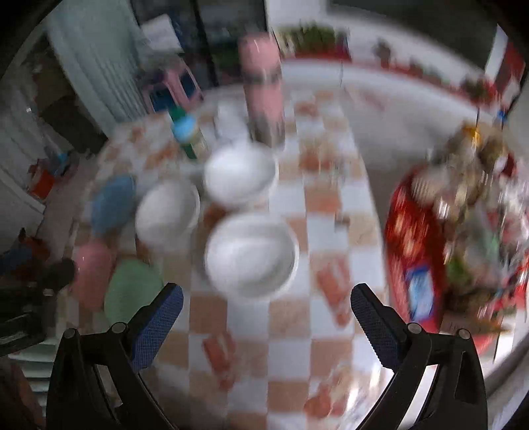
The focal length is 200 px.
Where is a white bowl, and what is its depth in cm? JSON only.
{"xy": [252, 251], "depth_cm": 32.0}
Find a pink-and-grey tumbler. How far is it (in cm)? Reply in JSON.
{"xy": [261, 100], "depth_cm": 28.4}
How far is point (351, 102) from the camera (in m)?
1.280
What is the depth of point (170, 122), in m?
0.480
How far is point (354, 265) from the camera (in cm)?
29.1
